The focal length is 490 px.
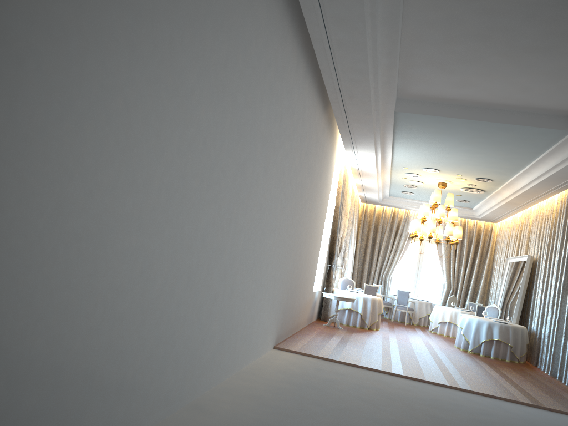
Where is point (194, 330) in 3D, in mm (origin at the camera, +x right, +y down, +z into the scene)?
(-778, 1025, 4299)

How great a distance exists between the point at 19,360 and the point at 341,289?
12665mm

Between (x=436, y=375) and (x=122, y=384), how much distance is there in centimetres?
608

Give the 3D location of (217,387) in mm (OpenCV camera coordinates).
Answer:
(-695, 1815, 5116)

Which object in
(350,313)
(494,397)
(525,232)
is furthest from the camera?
(525,232)

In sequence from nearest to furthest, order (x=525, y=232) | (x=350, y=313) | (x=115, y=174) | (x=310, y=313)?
(x=115, y=174) → (x=310, y=313) → (x=350, y=313) → (x=525, y=232)

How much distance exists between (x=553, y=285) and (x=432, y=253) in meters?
13.9

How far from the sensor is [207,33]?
358 cm

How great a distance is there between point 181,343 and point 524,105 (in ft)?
22.4

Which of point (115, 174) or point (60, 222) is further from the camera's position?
point (115, 174)

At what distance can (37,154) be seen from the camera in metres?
2.12

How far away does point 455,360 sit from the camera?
9938 mm

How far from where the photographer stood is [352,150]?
436 inches

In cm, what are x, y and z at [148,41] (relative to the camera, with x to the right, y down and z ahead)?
(-78, -99, 283)

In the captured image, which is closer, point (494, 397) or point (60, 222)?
point (60, 222)

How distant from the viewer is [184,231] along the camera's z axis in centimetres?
376

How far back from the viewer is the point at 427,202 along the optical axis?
1756 centimetres

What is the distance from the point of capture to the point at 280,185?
6.54 metres

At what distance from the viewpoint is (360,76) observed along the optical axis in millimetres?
6816

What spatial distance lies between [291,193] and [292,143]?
813 mm

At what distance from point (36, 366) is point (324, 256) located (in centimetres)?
1059

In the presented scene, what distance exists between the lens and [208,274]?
441 centimetres
